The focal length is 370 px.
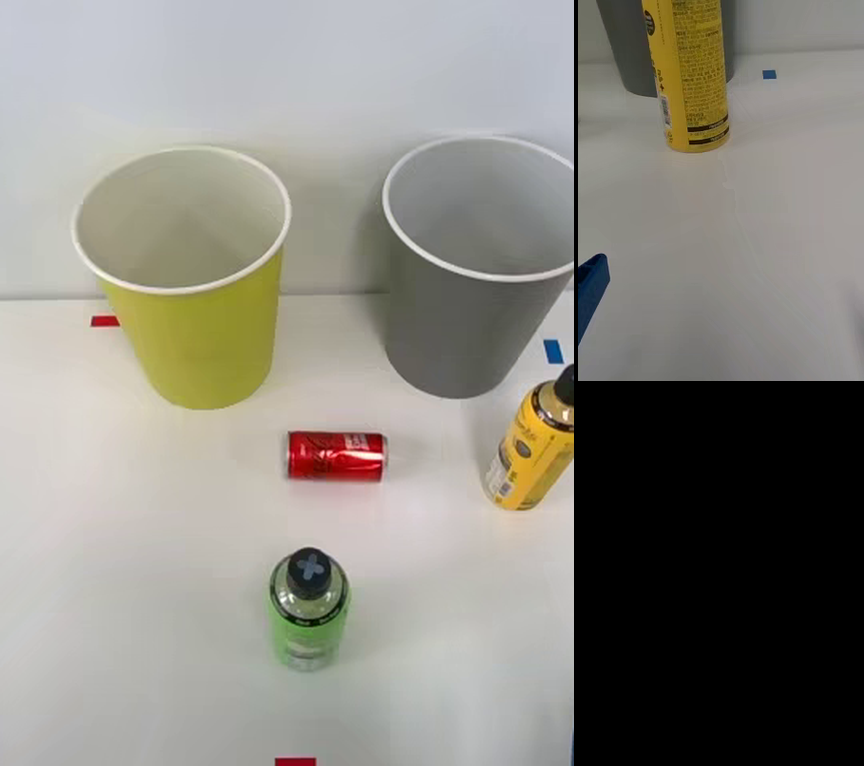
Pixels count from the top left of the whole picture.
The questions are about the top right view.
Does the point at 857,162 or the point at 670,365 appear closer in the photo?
the point at 670,365

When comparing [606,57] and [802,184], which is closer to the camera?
[802,184]

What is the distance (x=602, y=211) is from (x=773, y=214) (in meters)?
0.129

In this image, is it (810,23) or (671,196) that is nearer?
(671,196)

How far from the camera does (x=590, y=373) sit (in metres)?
0.192

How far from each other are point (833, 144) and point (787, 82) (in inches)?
6.89

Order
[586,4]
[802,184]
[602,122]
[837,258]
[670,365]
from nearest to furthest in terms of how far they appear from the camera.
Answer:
[670,365] < [837,258] < [802,184] < [602,122] < [586,4]

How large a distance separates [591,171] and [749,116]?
17.5 centimetres

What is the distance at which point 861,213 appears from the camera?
0.266 meters

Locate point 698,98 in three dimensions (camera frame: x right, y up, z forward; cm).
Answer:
(-1.9, 7.9, 31.3)

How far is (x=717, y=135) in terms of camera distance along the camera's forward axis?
1.127 feet

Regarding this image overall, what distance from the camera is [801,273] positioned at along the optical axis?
0.750ft

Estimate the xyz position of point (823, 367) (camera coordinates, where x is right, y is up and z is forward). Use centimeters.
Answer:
(4.9, -8.4, 18.3)

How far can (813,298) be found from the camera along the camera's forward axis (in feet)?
0.699

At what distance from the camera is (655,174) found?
328 millimetres

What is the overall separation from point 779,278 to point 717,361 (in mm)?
60

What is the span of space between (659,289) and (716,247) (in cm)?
4.5

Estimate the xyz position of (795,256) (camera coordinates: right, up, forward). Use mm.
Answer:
(48, -41, 240)

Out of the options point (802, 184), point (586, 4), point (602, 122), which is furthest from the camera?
point (586, 4)

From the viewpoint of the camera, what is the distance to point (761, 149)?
34.8cm

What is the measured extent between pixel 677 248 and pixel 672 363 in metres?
0.077

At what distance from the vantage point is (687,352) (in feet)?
0.642

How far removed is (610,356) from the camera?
0.648 feet
